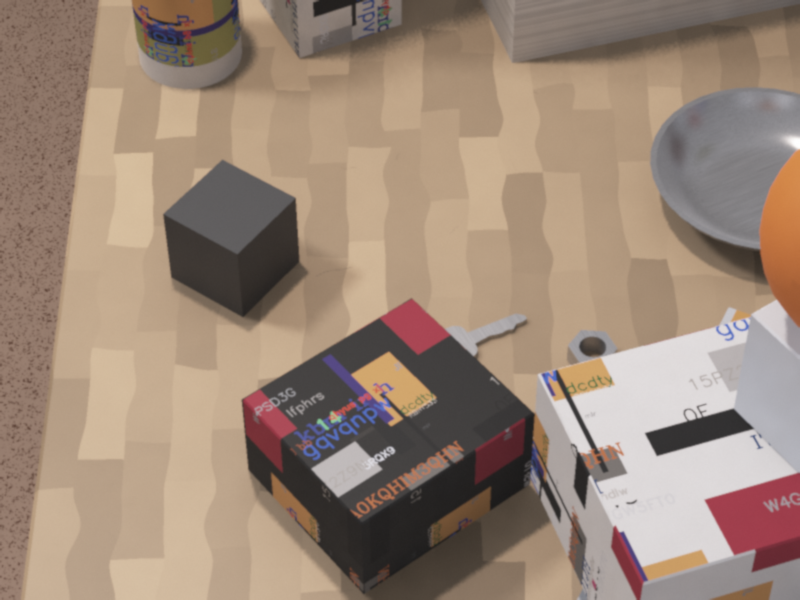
In camera coordinates, the box seen at 388,443 has a depth of 33.7 in.
The distance from the camera to point 701,318 comes out to 38.1 in.
From the viewpoint of this photo, the cube seen at 232,237 is 37.1 in away.
Point 328,501 lies at roughly 33.4 in from the camera.
